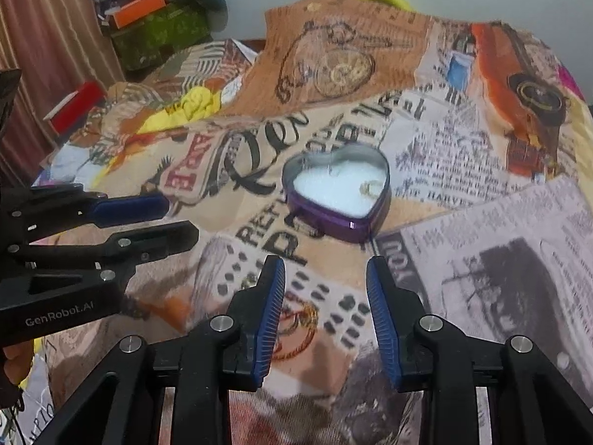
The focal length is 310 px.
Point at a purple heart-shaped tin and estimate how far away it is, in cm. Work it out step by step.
Location: (337, 190)
Opposite edges: (286, 197), (390, 190)
Size in the image = √((390 − 286)² + (197 − 190)²) = 104 px
True size ≈ 9.1 cm
Depth = focal length × true size / size in the image = 310 × 9.1 / 104 = 27.1 cm
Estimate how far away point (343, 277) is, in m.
0.232
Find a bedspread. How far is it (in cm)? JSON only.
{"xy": [343, 87], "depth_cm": 57.3}
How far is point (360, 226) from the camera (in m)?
0.244
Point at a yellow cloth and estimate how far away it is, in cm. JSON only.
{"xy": [200, 103], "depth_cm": 64.6}
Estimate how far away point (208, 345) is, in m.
0.068
